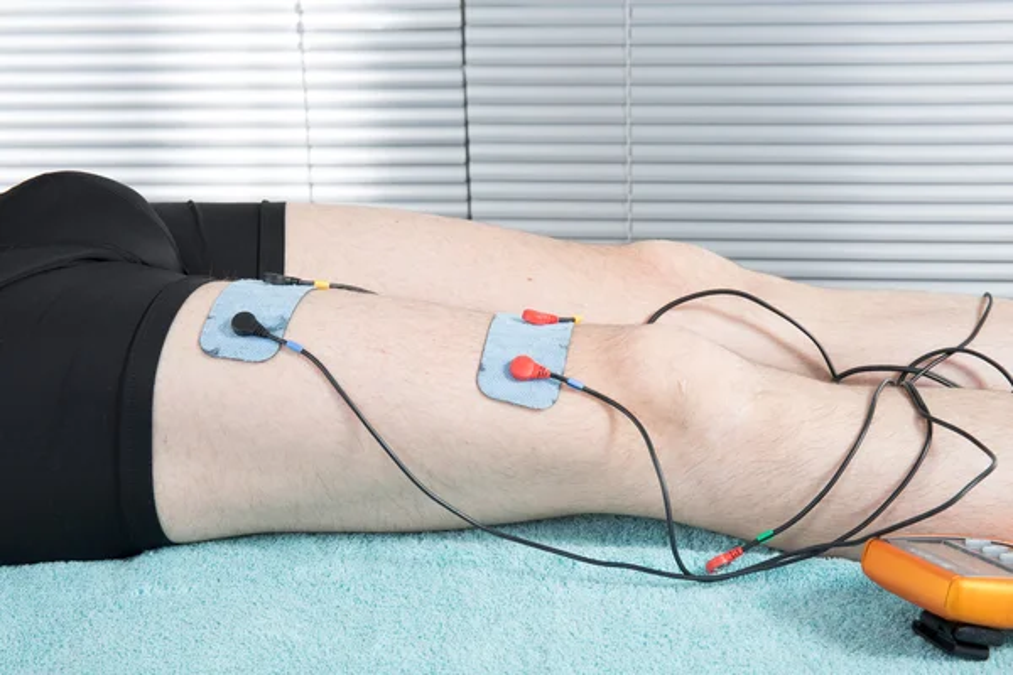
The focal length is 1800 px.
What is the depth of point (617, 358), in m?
1.019
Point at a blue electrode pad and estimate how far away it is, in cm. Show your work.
Location: (257, 306)
Edges: (205, 350), (309, 286)
Size in the image = √((309 − 205)² + (350 − 286)²) = 122 px
Actual size ≈ 7.0 cm
Depth = focal length × actual size ÷ size in the image = 1800 × 7.0 ÷ 122 = 103.3 cm
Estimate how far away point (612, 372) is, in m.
1.016
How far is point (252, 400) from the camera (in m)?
1.001
